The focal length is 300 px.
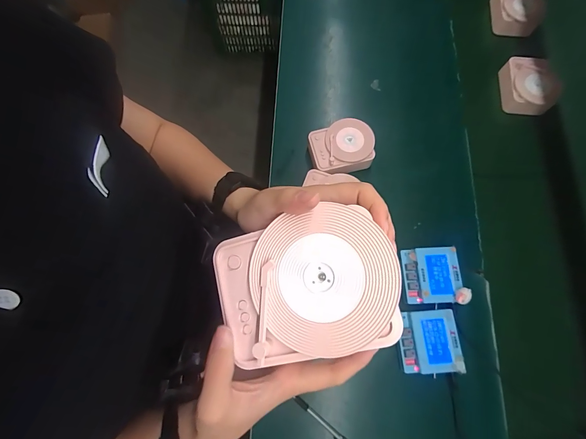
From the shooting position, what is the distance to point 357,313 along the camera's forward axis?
0.19 meters

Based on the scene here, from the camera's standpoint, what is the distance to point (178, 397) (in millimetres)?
255

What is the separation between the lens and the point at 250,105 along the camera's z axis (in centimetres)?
160.4

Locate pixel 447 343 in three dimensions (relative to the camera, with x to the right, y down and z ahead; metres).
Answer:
(0.268, 0.216, 0.516)

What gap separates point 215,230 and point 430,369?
1.488 ft

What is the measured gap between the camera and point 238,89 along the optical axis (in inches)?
64.01

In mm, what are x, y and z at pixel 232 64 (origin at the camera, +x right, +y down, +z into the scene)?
(-338, -860, 1655)

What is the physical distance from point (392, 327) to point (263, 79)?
5.440 ft

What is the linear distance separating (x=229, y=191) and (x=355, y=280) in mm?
149

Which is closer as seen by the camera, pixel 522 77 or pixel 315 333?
pixel 315 333

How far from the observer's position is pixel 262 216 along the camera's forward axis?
0.747 feet

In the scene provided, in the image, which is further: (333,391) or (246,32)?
(246,32)

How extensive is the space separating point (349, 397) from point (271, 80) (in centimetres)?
151.1

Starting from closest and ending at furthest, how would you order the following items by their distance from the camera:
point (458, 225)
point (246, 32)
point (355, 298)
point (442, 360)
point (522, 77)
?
point (355, 298)
point (442, 360)
point (458, 225)
point (522, 77)
point (246, 32)

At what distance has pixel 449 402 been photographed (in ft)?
1.72

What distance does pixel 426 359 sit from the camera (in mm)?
514

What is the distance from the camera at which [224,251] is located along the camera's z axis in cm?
23.2

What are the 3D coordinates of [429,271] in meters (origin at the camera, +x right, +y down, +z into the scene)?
(0.255, 0.098, 0.558)

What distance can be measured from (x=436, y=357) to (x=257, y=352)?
439 mm

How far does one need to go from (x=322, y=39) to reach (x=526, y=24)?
0.51 meters

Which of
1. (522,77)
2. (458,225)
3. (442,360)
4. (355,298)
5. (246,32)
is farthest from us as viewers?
(246,32)

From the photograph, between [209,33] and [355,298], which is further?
[209,33]

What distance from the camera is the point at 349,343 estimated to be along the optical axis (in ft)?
0.63
